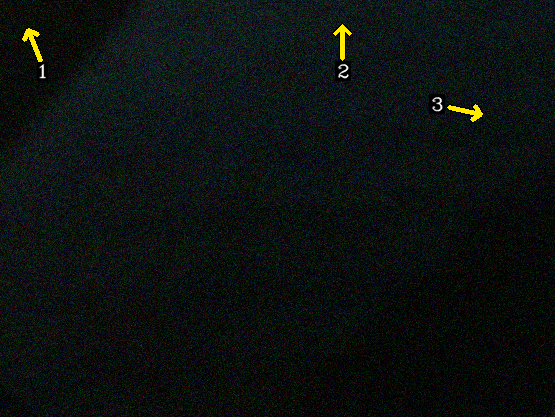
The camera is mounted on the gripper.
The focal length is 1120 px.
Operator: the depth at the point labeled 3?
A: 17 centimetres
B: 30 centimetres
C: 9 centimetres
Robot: A
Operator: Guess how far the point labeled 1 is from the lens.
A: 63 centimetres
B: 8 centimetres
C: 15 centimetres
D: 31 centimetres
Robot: C
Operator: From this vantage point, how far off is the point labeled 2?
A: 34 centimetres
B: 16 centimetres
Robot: B
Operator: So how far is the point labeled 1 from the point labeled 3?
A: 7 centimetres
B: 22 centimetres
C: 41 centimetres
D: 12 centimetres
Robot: A
